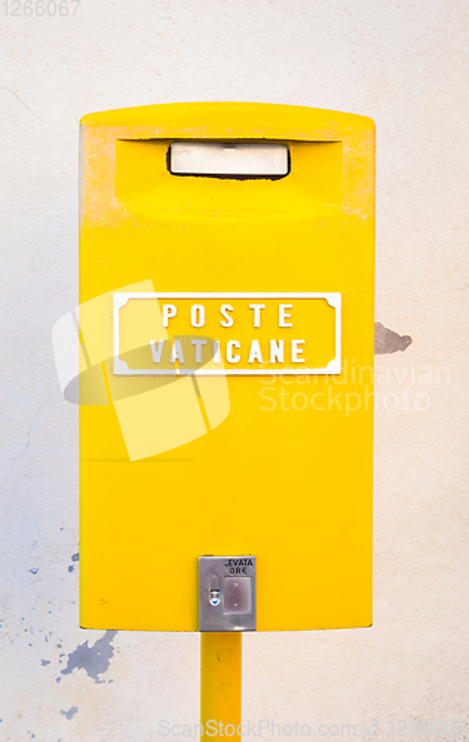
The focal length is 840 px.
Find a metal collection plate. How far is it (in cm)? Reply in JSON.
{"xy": [227, 594], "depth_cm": 84.5}
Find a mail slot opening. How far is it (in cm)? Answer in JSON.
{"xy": [229, 159], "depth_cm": 84.6}
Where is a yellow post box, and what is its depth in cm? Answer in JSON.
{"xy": [226, 365], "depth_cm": 84.5}
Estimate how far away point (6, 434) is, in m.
1.235
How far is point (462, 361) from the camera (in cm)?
124.0
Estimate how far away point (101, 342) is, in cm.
84.5
